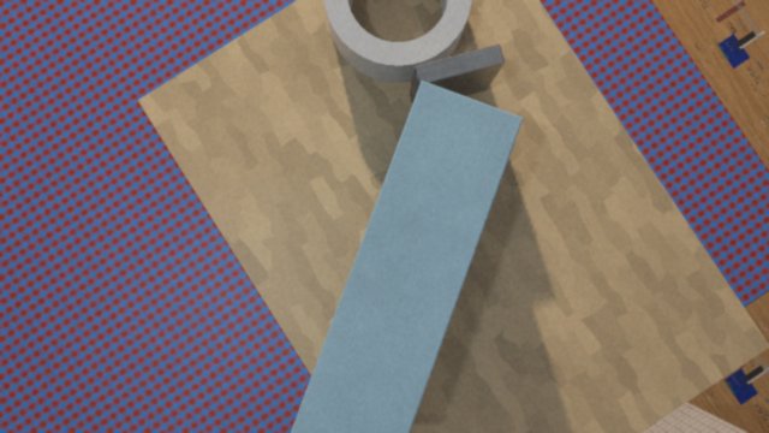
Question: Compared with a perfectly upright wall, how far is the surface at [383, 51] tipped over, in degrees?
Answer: 90

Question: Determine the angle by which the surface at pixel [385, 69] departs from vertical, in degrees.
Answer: 1

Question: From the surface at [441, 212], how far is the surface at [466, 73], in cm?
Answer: 12.6

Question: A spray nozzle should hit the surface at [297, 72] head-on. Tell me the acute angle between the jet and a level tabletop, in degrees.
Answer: 90

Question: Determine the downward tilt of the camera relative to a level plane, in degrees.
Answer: 87

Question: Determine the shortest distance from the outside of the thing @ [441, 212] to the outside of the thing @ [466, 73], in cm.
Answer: 1.5

